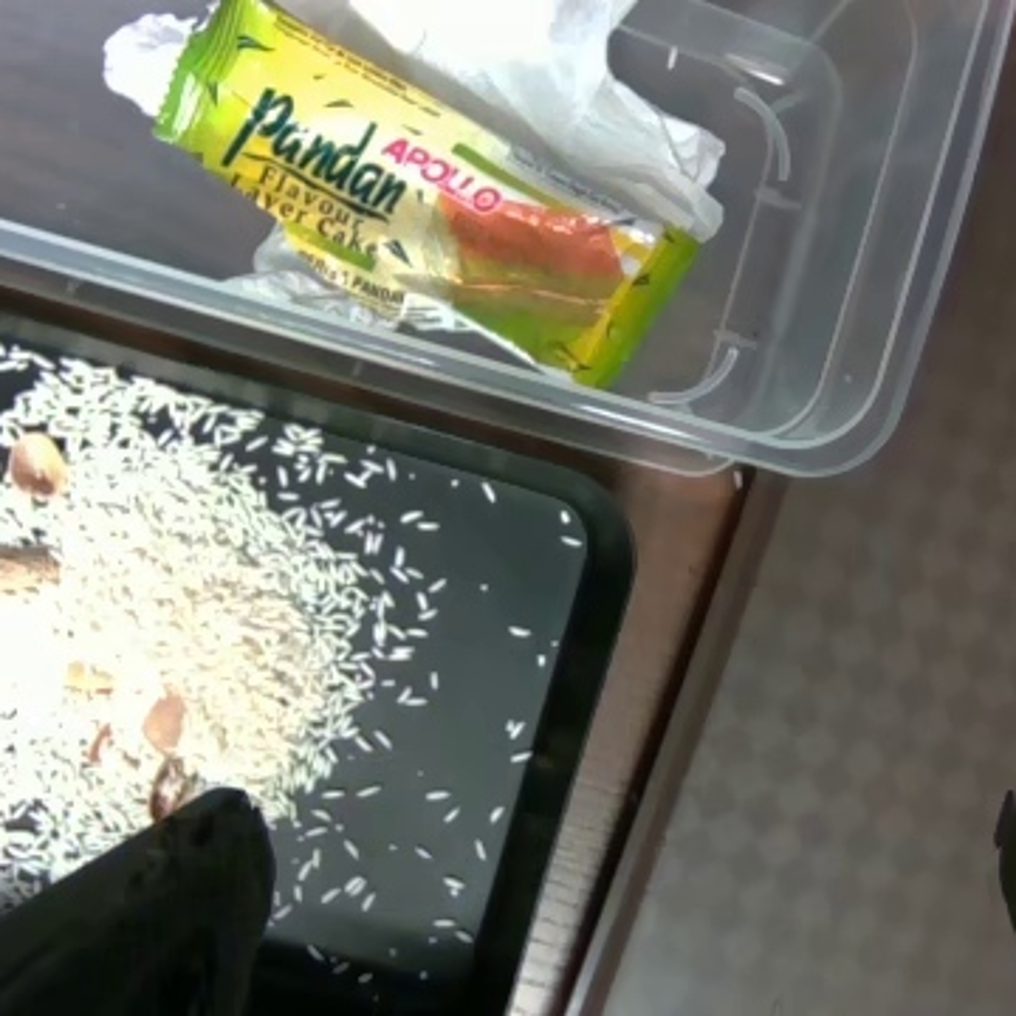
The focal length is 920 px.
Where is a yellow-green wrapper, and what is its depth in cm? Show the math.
Position in the image: (416, 207)
Opposite edges: (176, 76), (643, 334)
Span in pixels = sqrt((643 - 176)^2 + (334 - 76)^2) = 534 px
Actual span ≈ 13.3 cm
Distance = focal length * actual span / span in pixels = 920 * 13.3 / 534 = 22.9 cm
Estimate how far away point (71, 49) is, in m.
0.264
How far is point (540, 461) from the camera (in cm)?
28.7
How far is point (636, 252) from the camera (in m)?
0.259
